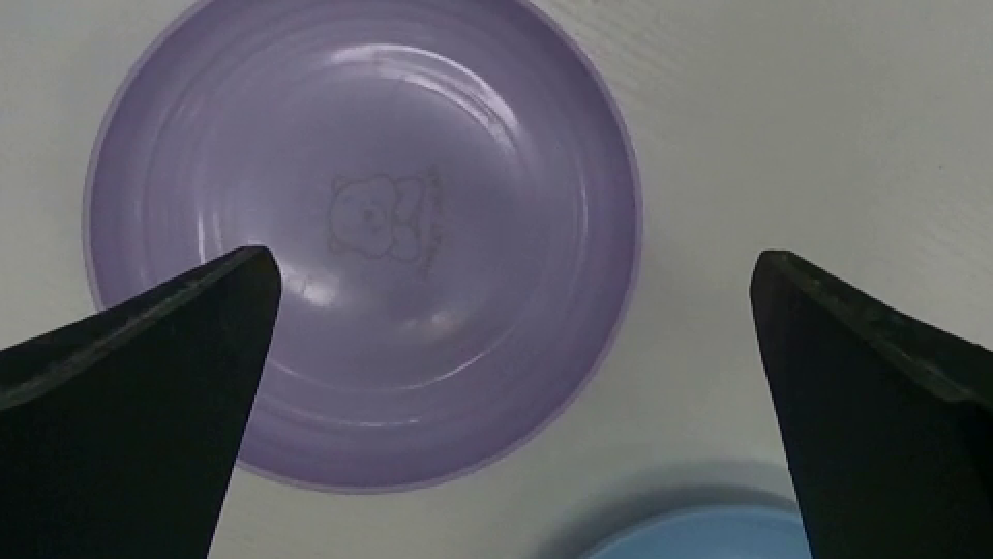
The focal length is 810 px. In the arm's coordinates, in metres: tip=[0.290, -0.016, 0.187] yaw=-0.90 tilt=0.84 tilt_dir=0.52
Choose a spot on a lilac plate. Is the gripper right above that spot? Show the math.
Lilac plate: at (365, 214)
Where the gripper would land: (460, 191)
Gap right in the image ≈ -0.036 m
Gap up in the image ≈ -0.008 m
Image right, in the arm's axes = (cos(yaw), sin(yaw)) = (cos(-0.90), sin(-0.90)) = (0.622, -0.783)
Image up, in the arm's axes = (-sin(yaw), cos(yaw)) = (0.783, 0.622)
Move = gap right * image right + gap up * image up = -0.036 * (0.622, -0.783) + (-0.008) * (0.783, 0.622) = (-0.029, 0.023) m
Target = tip + move = (0.290, -0.016) + (-0.029, 0.023) = (0.261, 0.007) m
Distance to move = sqrt((-0.029)^2 + 0.023^2) = 0.037 m
Lined up (within 0.02 m)? 0.037 >= 0.02, so no
